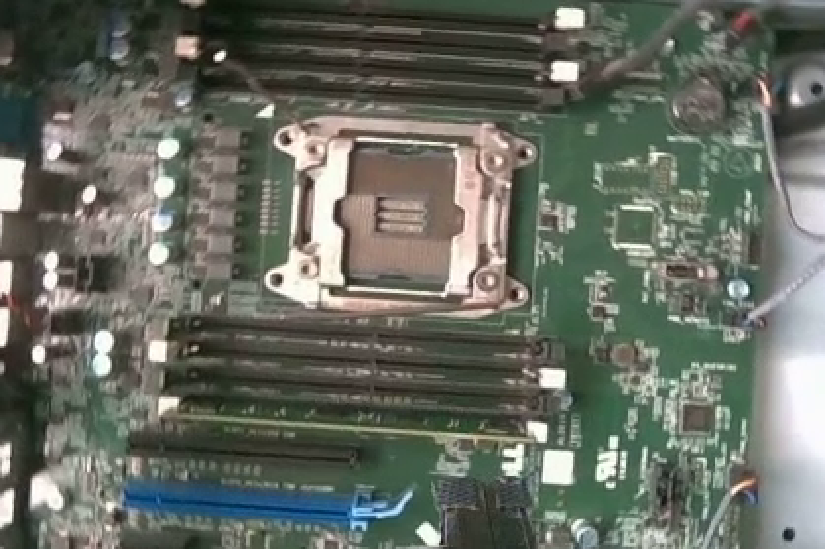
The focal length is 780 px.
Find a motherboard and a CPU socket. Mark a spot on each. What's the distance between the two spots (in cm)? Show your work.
Motherboard: at (351, 264), depth ≈ 30.5 cm
CPU socket: at (400, 201), depth ≈ 30.5 cm
Difference in the image plane ≈ 3.1 cm
Depth difference = 30.5 - 30.5 = 0.0 cm
Straight-line distance = √(difference in the image plane² + depth difference²) = √(3.1² + 0.0²) = 3.1 cm
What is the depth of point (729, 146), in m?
0.307
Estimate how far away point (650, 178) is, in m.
0.307
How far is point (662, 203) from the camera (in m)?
0.307
